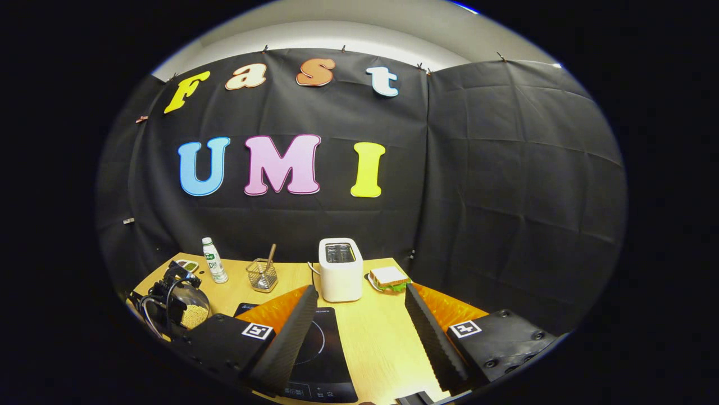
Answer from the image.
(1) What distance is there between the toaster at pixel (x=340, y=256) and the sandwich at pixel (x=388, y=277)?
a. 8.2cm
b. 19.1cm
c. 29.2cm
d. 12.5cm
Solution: b
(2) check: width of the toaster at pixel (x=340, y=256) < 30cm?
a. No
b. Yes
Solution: b
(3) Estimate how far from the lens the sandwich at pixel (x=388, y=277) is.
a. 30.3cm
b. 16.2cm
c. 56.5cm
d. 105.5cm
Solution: c
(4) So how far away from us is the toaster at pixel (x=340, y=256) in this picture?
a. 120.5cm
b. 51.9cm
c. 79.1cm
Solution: b
